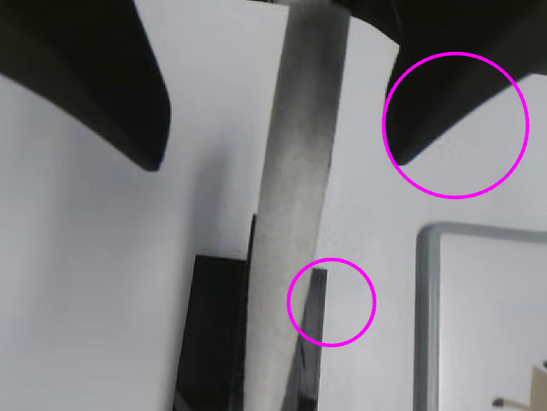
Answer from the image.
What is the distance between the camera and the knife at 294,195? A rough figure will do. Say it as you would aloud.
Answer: eleven centimetres
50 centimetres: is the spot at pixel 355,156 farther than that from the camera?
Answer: no
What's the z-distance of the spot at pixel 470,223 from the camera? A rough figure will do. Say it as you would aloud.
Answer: twenty-six centimetres
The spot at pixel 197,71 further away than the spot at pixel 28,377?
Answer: yes
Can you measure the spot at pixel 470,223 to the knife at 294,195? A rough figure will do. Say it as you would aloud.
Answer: twenty centimetres
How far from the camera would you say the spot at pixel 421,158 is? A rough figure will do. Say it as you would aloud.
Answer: twenty-seven centimetres
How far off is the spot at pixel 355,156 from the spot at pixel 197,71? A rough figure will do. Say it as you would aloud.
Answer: twelve centimetres
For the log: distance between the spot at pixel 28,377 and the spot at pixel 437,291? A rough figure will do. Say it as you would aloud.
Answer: twenty-three centimetres
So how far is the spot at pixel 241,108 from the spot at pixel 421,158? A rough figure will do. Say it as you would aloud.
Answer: twelve centimetres
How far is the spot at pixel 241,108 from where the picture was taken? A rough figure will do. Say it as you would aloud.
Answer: twenty-seven centimetres
